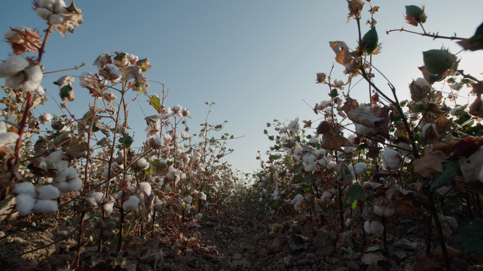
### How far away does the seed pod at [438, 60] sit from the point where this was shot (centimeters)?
37.3 cm.

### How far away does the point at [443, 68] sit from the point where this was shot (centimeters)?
37.4 cm.

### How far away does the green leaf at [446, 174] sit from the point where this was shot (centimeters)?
32.7 cm.

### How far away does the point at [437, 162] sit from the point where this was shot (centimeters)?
34.8 cm.

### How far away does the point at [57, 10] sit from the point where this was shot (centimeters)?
40.0 cm.

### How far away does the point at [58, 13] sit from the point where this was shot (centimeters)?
40.1 cm.

